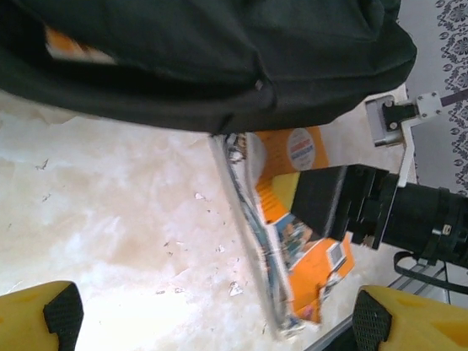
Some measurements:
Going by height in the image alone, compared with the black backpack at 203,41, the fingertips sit lower.
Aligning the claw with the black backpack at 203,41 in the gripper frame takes 0.8 cm to the left and 5.9 cm up.
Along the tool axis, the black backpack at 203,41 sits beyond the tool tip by 13.8 cm.
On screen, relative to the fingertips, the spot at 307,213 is higher.
